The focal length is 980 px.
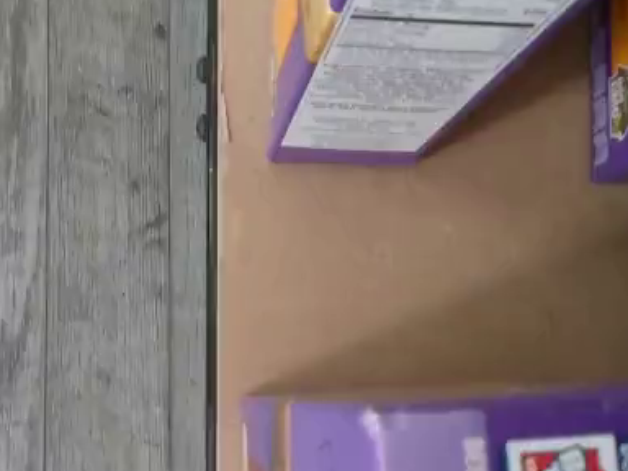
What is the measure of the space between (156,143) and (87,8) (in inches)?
2.33

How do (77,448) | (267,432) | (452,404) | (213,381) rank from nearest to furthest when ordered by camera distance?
(452,404), (267,432), (213,381), (77,448)

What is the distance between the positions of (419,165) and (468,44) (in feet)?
0.38

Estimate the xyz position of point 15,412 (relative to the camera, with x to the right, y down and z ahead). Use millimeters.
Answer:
(-112, 66, 360)

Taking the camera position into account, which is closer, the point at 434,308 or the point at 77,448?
the point at 434,308

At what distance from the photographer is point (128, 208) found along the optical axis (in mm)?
378

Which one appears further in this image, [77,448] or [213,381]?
[77,448]

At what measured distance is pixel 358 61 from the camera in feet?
0.72

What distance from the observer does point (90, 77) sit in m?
0.38

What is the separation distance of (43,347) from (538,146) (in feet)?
0.63

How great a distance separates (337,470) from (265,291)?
181 millimetres

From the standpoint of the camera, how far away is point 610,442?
113 mm

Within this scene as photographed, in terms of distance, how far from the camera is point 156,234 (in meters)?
0.38

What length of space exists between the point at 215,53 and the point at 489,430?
0.24 meters

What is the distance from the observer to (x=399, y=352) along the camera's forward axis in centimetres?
31.6

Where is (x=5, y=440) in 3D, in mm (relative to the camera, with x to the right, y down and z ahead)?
(-115, 76, 358)

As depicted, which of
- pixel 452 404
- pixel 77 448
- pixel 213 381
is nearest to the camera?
pixel 452 404

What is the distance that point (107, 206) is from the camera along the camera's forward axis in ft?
1.24

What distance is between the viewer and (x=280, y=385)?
1.016 ft

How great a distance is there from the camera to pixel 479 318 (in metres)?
0.32

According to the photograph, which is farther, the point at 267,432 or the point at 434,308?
the point at 434,308

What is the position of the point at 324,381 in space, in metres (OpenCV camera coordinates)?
(0.003, 0.046, 0.312)

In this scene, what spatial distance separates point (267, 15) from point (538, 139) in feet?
0.32
